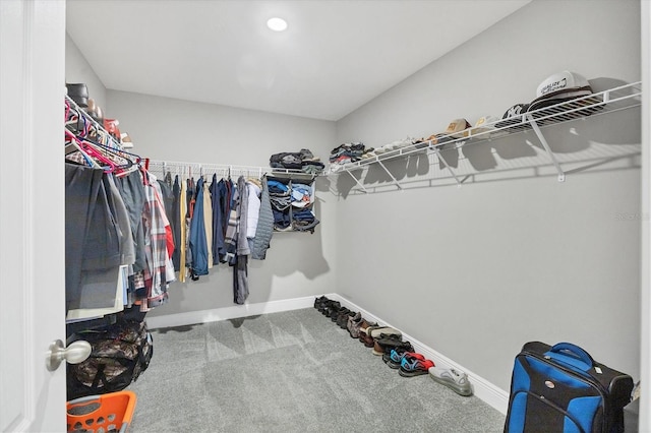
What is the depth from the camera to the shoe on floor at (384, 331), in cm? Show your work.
Opposite edges: (366, 332), (399, 331)
Physical size across the line of sight: about 31.1 cm
Apparent size = sqrt((399 - 366)^2 + (332 - 331)^2) = 33 px
Focal length: about 280 px
Distance = focal length * physical size / apparent size = 280 * 31.1 / 33 = 263.9 cm
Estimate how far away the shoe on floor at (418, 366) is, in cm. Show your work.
Opposite edges: (397, 369), (434, 365)
Physical size across the line of sight: about 29.0 cm
Apparent size = sqrt((434 - 397)^2 + (369 - 365)^2) = 37 px
Distance = focal length * physical size / apparent size = 280 * 29.0 / 37 = 219.5 cm
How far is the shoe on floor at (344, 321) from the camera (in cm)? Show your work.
Opposite edges: (353, 311), (342, 328)
Physical size across the line of sight: about 23.0 cm
Apparent size = sqrt((353 - 342)^2 + (328 - 311)^2) = 20 px
Distance = focal length * physical size / apparent size = 280 * 23.0 / 20 = 322.0 cm
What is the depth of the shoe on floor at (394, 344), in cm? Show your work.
Opposite edges: (374, 347), (410, 343)
Physical size across the line of sight: about 32.3 cm
Apparent size = sqrt((410 - 374)^2 + (347 - 343)^2) = 36 px
Distance = focal length * physical size / apparent size = 280 * 32.3 / 36 = 251.2 cm
